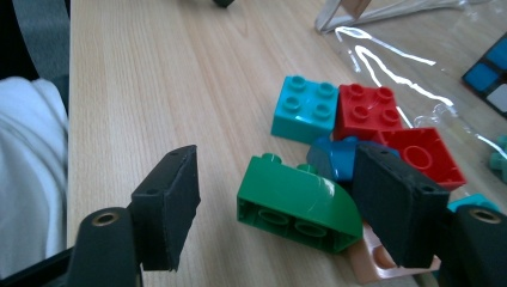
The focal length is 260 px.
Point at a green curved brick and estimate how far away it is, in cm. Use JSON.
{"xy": [294, 205], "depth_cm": 9.8}
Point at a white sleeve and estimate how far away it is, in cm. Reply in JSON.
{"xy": [34, 122], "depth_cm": 20.5}
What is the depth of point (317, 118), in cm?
13.6
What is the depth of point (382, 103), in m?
0.144
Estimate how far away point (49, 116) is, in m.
0.215
